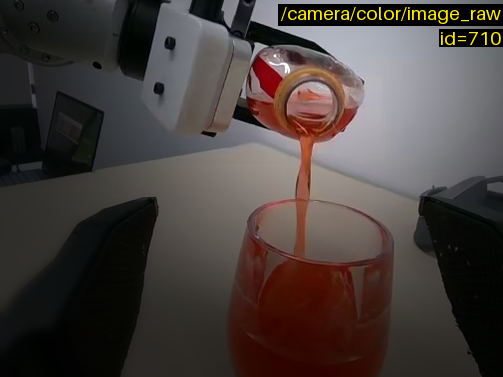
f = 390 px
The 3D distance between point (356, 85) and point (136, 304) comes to 16 cm.
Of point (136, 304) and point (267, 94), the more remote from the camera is point (267, 94).
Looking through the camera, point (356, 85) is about 20 cm away.
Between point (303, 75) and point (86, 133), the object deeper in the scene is point (86, 133).
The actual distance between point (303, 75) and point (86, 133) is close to 83 cm.
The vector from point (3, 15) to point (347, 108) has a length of 19 cm.
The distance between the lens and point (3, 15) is 20 cm.
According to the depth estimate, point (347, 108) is 19 cm from the camera.
